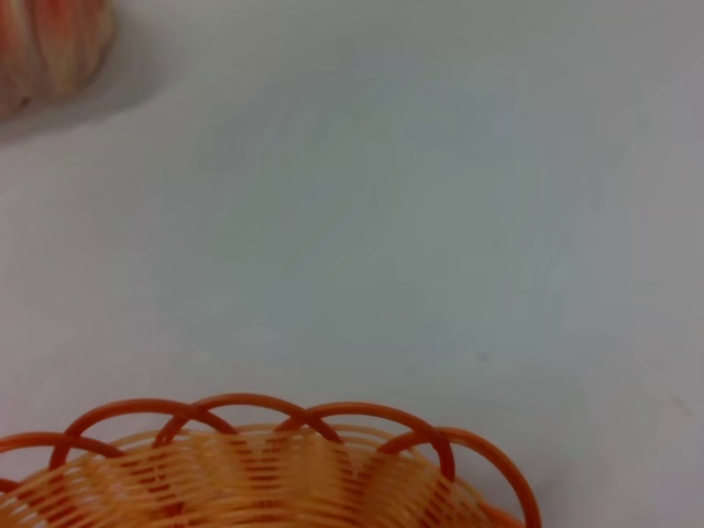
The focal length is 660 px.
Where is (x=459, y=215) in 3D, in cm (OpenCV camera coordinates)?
(3.8, -1.9, 25.2)

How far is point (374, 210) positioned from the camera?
0.831 feet

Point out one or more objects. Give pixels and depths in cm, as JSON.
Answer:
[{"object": "long bread", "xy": [45, 45], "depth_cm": 25.2}]

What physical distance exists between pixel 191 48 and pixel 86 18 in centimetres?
4.3

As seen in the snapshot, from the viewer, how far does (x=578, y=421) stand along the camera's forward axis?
22.1cm

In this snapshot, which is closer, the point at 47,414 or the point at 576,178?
the point at 47,414

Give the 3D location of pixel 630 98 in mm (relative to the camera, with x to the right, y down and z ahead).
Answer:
(111, -68, 275)

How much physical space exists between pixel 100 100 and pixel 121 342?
0.11 meters

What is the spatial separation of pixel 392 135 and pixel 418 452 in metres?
0.13

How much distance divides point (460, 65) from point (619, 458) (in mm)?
166

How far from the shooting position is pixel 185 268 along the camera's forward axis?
243mm

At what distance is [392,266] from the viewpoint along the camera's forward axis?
243 mm

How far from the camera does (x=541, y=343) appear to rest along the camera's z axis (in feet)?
0.76

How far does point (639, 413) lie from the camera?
0.728ft

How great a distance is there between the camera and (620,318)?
0.23 metres

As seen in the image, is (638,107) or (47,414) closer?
(47,414)

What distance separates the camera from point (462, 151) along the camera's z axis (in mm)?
264
